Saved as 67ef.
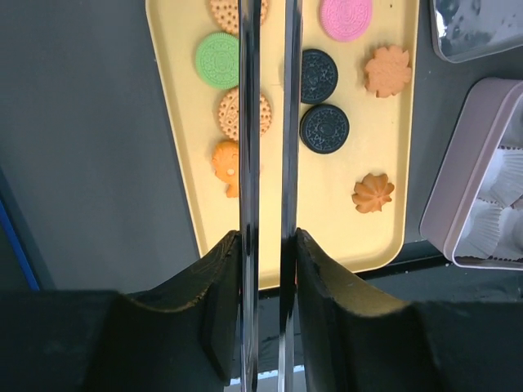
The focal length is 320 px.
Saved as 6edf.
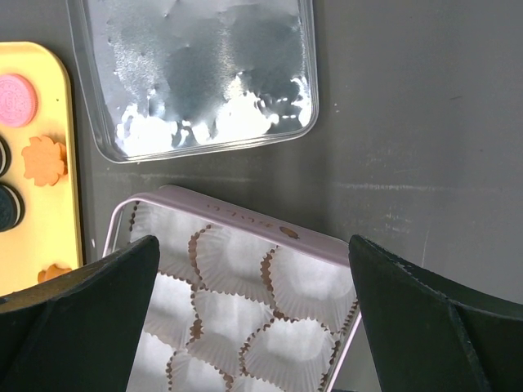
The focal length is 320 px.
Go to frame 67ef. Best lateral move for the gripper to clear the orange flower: left.
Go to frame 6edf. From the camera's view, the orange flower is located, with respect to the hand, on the left.
